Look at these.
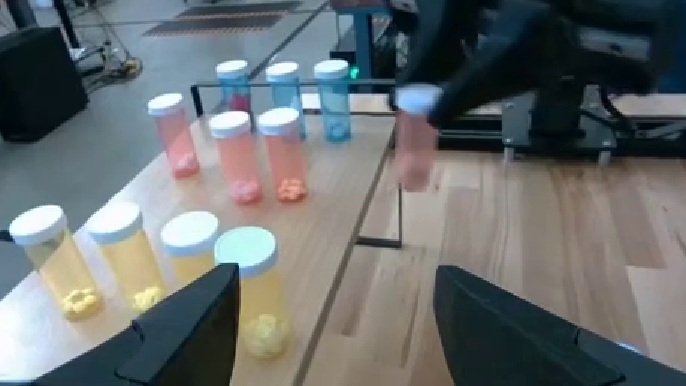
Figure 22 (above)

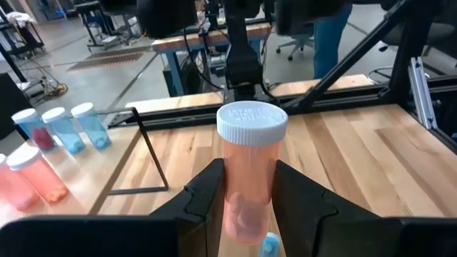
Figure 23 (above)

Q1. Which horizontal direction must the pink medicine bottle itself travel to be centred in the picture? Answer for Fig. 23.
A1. right

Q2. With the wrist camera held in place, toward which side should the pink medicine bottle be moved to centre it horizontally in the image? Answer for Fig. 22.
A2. right

